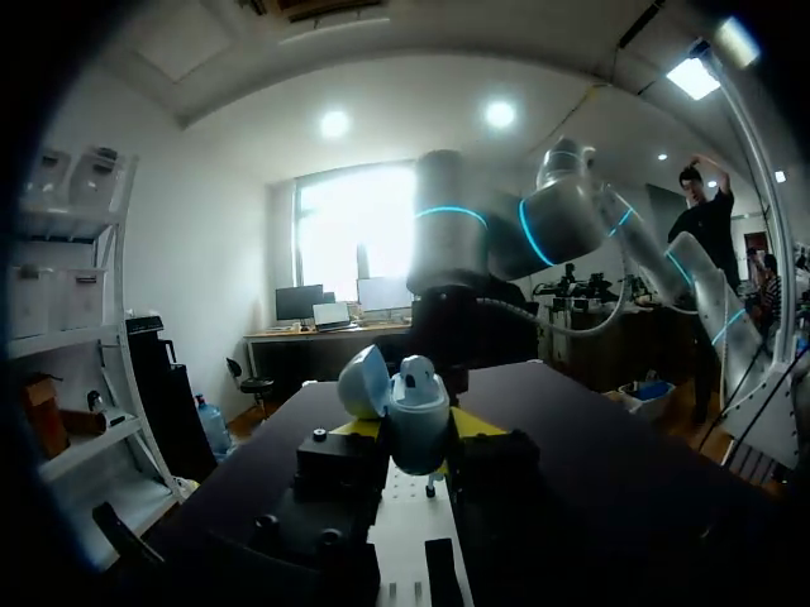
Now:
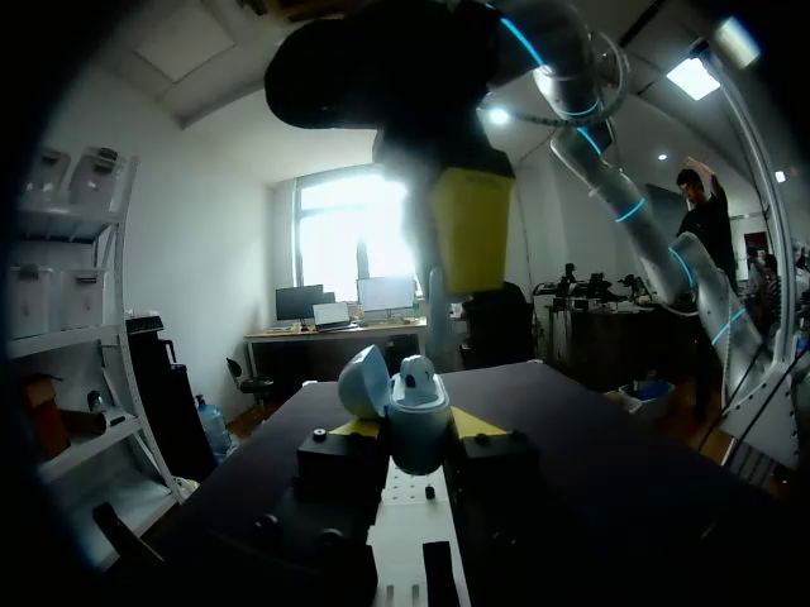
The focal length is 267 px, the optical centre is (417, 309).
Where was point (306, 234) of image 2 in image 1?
[306, 234]
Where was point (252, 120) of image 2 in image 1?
[252, 121]
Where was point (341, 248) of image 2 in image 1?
[341, 248]
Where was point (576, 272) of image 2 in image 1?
[576, 272]
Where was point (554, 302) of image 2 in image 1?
[554, 302]
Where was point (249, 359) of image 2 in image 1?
[249, 359]
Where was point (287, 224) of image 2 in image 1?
[287, 224]
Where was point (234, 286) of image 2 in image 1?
[234, 286]
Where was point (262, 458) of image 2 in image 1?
[263, 457]
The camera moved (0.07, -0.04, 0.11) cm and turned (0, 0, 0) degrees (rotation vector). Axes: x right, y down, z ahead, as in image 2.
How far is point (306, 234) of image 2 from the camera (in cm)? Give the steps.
Same point in image 1: (306, 234)
Lens distortion: too large to triangulate
Estimated depth ≈ 285.2 cm
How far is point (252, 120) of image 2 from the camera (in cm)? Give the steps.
Same point in image 1: (252, 121)
Lens distortion: too large to triangulate
Estimated depth ≈ 148.3 cm
